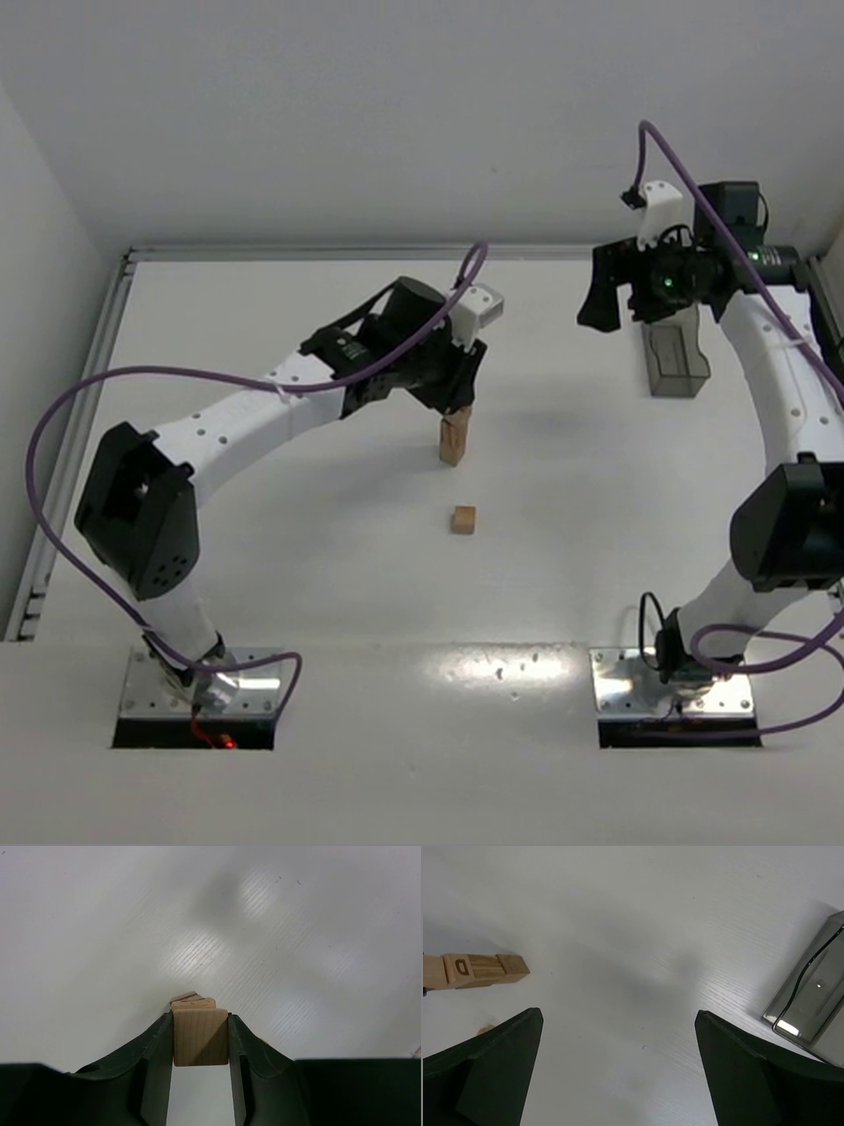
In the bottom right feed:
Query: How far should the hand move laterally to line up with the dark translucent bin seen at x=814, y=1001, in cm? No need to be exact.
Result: 24 cm right.
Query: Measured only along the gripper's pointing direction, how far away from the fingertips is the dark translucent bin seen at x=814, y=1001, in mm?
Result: 121 mm.
